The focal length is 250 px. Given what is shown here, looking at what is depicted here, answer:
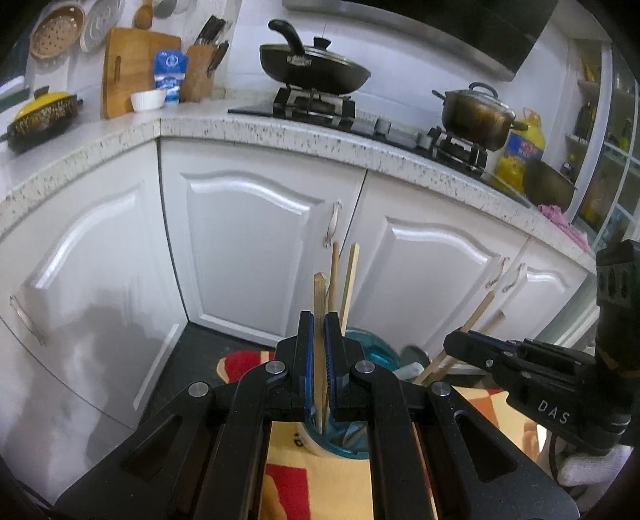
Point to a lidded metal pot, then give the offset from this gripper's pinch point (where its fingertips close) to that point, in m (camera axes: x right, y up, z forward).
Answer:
[476, 112], offset (0.433, 0.438, 0.341)

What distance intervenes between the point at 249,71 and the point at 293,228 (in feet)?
2.516

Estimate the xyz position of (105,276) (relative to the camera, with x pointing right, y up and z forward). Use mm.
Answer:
(-422, -30, 359)

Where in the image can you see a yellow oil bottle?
[520, 150]

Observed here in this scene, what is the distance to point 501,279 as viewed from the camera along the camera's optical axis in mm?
523

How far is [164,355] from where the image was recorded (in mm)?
652

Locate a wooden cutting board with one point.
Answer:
[132,68]

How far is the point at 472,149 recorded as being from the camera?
0.536 m

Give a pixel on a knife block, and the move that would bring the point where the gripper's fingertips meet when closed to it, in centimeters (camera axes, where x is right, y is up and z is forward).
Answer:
[198, 74], offset (-38.4, 64.4, 43.0)

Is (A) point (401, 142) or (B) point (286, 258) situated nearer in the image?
(A) point (401, 142)

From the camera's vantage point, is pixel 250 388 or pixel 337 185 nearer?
pixel 250 388

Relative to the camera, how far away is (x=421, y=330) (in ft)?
2.240

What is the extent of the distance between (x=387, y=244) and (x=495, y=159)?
2.540ft

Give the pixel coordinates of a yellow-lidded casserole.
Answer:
(40, 114)

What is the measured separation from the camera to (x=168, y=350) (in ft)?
2.220

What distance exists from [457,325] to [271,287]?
56.8cm

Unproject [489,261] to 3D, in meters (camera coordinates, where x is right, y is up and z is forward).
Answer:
(0.426, 0.000, 0.500)

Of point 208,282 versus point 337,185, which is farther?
point 208,282

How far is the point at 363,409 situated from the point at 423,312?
2.093 ft

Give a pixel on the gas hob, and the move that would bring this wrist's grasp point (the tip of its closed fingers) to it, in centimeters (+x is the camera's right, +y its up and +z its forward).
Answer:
(316, 106), offset (0.0, 46.1, 45.2)

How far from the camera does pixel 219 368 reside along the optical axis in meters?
0.376

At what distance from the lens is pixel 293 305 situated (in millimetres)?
677

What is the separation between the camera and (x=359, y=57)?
26.82 inches
